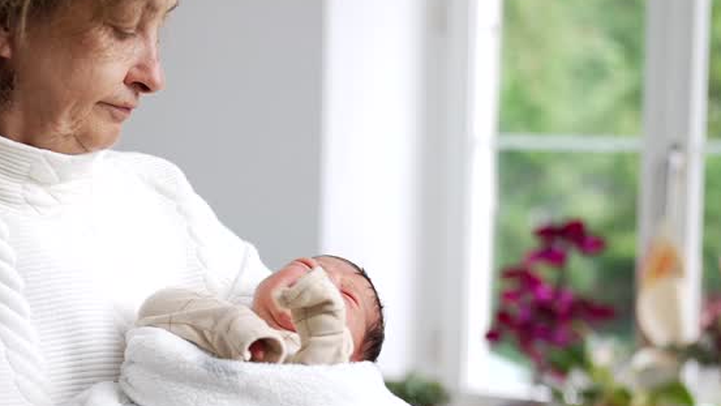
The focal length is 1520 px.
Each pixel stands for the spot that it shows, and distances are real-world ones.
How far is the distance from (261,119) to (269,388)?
7.21 feet

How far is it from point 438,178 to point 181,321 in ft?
8.38

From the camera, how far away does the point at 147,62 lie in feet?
4.35

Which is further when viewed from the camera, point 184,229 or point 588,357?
point 588,357

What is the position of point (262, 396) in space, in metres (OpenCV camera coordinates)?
(-0.08, 0.16, 1.26)

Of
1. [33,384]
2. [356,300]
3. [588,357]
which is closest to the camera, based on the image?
[33,384]

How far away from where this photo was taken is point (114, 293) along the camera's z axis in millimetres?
1343

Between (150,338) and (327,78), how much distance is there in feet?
7.07

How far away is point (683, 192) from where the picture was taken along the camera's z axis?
356cm

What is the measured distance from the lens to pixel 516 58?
3.79 m

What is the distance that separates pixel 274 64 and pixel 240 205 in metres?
0.33

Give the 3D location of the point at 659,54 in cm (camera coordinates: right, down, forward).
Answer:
(67, -34, 357)

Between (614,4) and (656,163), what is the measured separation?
15.6 inches

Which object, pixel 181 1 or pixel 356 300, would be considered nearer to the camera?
pixel 356 300

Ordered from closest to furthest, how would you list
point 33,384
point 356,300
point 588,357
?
1. point 33,384
2. point 356,300
3. point 588,357

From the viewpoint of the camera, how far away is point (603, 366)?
3.43 m

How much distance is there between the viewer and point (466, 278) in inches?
149

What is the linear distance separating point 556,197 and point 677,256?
0.38 m

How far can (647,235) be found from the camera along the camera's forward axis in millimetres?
3585

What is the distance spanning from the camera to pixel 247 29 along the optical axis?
343 centimetres

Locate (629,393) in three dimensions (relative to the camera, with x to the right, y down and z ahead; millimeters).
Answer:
(572, 409, 3324)

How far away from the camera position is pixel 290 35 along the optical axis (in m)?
3.40
